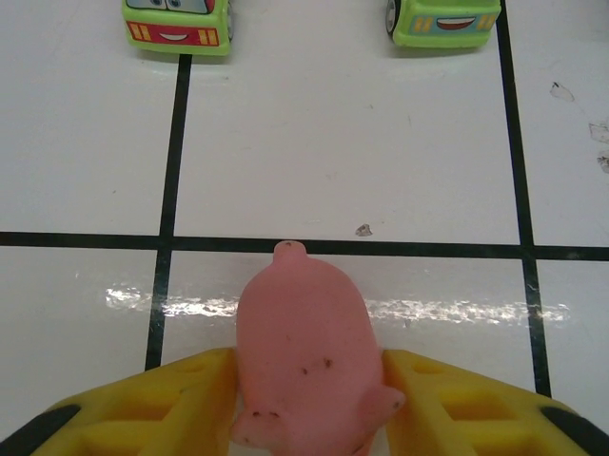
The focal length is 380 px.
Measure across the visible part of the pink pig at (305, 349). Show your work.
True span ≈ 3.0 cm
Edge pixels: (237, 346), (380, 353)
Apparent span = √((380 − 237)² + (353 − 346)²) = 143 px
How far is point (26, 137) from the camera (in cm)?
10.9
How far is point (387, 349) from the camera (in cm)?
9.2
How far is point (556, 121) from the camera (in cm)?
11.2
